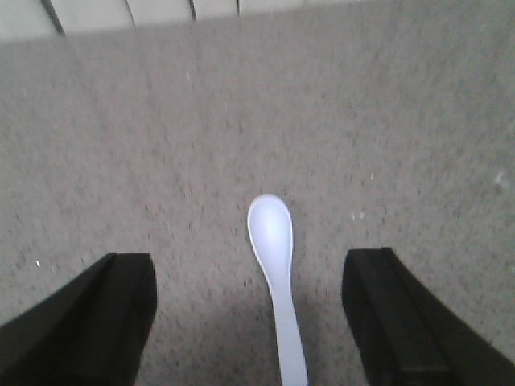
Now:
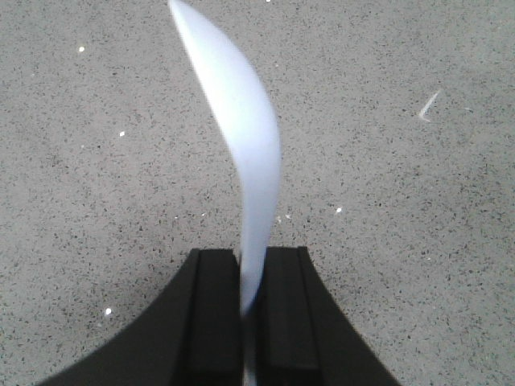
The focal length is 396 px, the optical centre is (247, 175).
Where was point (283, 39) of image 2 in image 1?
[364, 75]
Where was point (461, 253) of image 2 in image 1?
out of view
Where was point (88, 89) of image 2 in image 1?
[189, 104]
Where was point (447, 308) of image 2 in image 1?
out of view
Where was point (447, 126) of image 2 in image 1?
out of view
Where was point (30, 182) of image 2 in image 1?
[131, 171]
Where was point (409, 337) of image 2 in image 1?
hidden
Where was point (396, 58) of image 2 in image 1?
[475, 95]
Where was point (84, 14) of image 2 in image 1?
[192, 50]
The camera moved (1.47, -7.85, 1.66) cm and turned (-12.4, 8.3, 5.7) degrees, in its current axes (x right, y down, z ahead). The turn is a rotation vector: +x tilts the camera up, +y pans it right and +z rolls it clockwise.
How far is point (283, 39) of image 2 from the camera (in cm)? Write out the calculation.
Match in image 1: (364, 75)
Lens distortion: small
With the camera's turn undone = (364, 75) rotated by (12.4, -8.3, -5.7) degrees = (296, -27)
Parallax in y = -27 - 39 = -66 px
Pixels from centre = -27 - 175 = -202 px
Depth = (focal length * move down - pixels from centre * move ahead) / parallax = (396 * (-7.85) - (-202) * 1.66) / (-66) = (-3108.6 - (-335.32)) / (-66) = -2773.28 / (-66) = 42.0 cm
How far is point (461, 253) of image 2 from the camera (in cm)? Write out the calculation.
Match in image 1: out of view, so can't triangulate
Depth by eye ~ 32.8 cm
